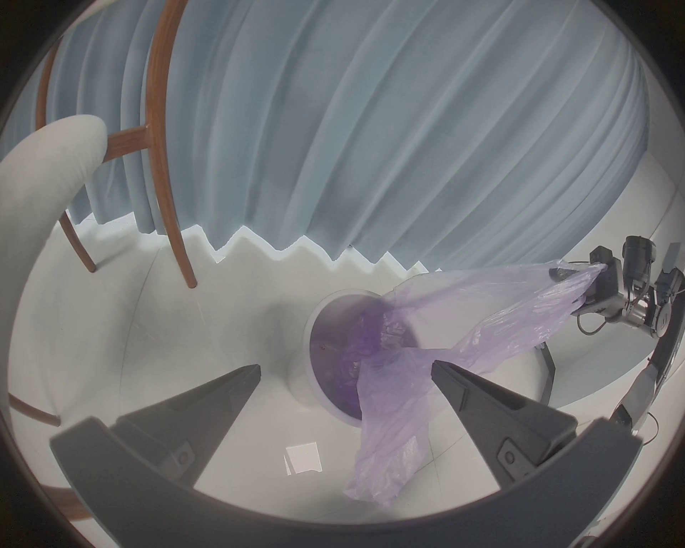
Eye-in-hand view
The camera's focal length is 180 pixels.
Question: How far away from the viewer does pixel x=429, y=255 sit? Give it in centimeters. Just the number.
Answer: 80.3

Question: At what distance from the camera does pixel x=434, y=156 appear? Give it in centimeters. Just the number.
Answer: 42.8

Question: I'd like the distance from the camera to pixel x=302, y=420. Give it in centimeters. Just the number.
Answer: 35.4

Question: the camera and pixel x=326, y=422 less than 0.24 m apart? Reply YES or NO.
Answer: NO

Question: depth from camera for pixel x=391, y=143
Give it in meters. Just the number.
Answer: 0.364

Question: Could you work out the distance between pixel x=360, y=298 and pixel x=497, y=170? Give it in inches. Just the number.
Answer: 24.6

